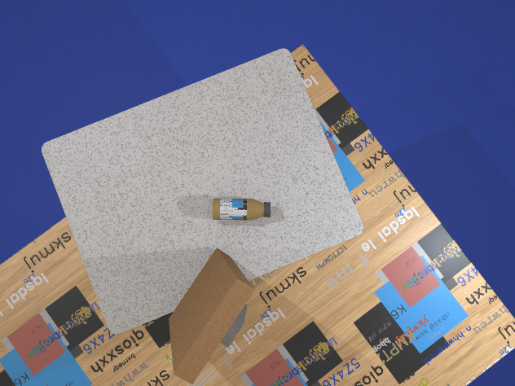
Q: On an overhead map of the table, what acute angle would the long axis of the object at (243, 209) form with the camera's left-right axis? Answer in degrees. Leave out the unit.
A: 1
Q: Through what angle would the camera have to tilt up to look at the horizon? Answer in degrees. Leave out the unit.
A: 86
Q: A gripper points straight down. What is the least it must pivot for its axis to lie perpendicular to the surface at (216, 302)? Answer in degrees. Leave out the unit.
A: 73
